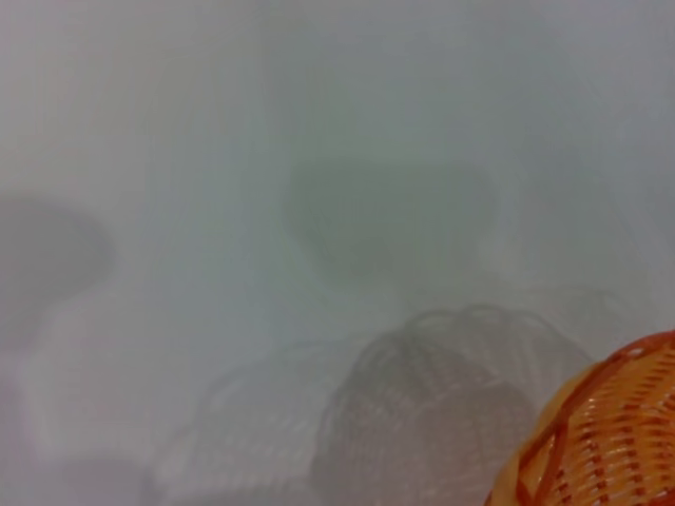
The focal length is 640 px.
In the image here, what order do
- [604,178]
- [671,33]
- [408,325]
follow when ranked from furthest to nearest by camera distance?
1. [671,33]
2. [604,178]
3. [408,325]

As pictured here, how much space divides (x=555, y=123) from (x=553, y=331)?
0.127m

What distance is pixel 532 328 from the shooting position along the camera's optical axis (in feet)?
1.033

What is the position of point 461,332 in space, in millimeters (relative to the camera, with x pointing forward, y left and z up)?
(292, -59, -35)

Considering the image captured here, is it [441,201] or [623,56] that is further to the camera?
[623,56]

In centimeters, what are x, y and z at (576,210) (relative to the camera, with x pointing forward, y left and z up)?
(36.1, -13.7, 2.5)

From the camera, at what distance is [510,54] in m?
0.372

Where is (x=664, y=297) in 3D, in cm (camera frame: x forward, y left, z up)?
(38.0, -19.5, -2.5)

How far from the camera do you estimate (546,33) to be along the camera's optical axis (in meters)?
0.395

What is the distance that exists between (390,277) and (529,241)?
0.095 metres

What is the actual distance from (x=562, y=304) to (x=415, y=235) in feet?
0.311

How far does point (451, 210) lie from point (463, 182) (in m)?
0.019

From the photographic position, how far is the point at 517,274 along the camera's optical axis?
322 millimetres

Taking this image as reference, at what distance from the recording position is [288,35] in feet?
0.956

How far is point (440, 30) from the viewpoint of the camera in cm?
34.7

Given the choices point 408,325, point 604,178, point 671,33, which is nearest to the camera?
point 408,325

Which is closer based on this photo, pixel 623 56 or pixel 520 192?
pixel 520 192

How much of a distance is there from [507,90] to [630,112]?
0.111 metres

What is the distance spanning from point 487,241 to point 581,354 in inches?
3.01

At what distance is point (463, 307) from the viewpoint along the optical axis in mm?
297

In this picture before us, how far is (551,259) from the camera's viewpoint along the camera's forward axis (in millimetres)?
338

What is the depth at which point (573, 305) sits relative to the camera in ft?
1.103

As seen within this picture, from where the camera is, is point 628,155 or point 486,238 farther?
point 628,155
